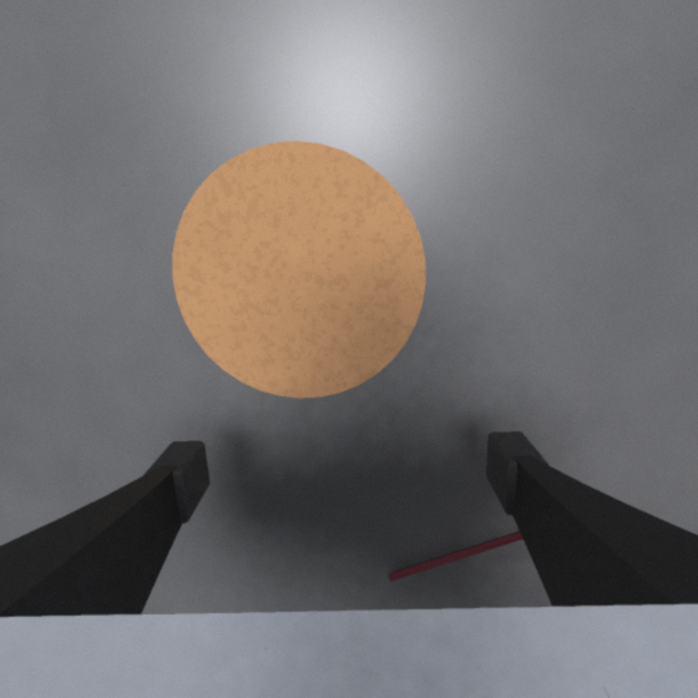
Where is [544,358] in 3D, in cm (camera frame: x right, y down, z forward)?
(7.5, 0.4, 16.5)

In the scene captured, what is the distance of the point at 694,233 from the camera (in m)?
0.151

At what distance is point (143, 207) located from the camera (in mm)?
155

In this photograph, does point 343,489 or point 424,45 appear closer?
point 424,45

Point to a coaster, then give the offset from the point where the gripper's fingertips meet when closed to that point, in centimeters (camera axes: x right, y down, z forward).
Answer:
(298, 269), offset (-1.7, -6.3, 2.1)

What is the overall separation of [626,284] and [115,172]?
0.188 m

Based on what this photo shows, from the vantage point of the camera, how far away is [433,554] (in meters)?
0.191

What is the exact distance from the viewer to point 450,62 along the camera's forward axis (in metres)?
0.139

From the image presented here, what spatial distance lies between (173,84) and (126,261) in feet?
0.207

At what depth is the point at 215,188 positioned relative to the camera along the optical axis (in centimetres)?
14.8

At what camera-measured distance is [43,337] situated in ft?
0.556

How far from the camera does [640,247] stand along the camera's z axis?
0.153 m

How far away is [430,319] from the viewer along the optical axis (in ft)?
0.533

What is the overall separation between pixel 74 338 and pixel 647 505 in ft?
0.804

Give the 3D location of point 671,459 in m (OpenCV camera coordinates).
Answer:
(0.131, 0.045, 0.175)

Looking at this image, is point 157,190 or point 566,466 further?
point 566,466

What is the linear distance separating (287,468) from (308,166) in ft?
0.390

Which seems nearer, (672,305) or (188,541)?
(672,305)
